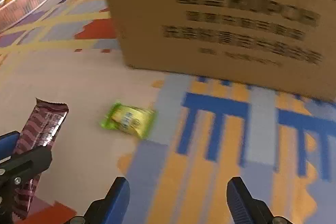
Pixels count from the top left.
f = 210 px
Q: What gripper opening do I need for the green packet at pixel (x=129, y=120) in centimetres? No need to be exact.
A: 2 cm
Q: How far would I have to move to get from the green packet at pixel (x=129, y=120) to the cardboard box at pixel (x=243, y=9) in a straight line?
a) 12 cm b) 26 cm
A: a
